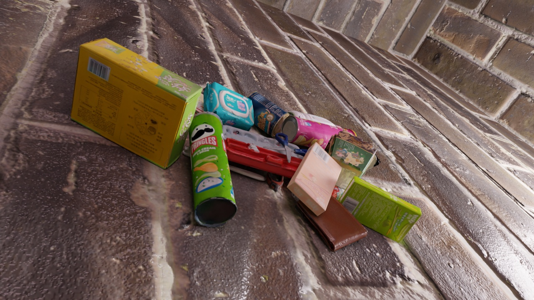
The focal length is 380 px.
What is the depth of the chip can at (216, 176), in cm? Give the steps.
Edges: (208, 111), (216, 226)
True size parallel to the image plane ≈ 20.9 cm
Size in pixels = sqrt((216 - 208)^2 + (226 - 111)^2) = 115 px
Distance = focal length * true size / size in pixels = 380 * 20.9 / 115 = 69.1 cm
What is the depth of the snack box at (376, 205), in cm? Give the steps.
Edges: (343, 192), (411, 226)
True size parallel to the image plane ≈ 16.1 cm
Size in pixels = sqrt((411 - 343)^2 + (226 - 192)^2) = 76 px
Distance = focal length * true size / size in pixels = 380 * 16.1 / 76 = 80.5 cm
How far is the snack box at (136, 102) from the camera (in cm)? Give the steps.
Edges: (76, 71), (188, 129)
True size parallel to the image plane ≈ 23.0 cm
Size in pixels = sqrt((188 - 76)^2 + (129 - 71)^2) = 126 px
Distance = focal length * true size / size in pixels = 380 * 23.0 / 126 = 69.4 cm
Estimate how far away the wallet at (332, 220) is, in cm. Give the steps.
Edges: (299, 199), (337, 250)
True size parallel to the image plane ≈ 12.5 cm
Size in pixels = sqrt((337 - 299)^2 + (250 - 199)^2) = 64 px
Distance = focal length * true size / size in pixels = 380 * 12.5 / 64 = 74.2 cm
